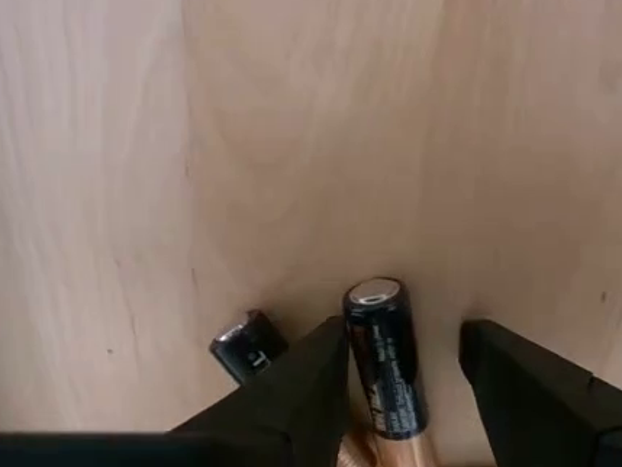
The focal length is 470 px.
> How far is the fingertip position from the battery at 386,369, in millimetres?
18 mm.
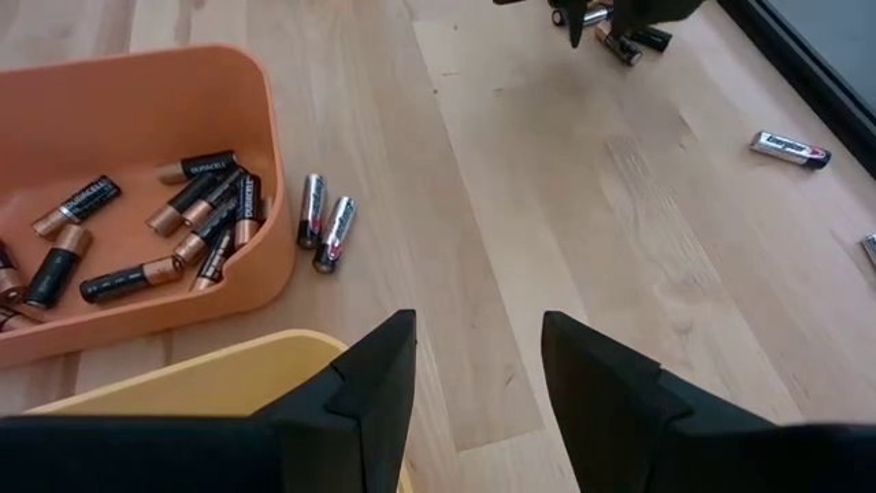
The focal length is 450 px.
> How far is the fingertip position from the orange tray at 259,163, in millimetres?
244 mm.
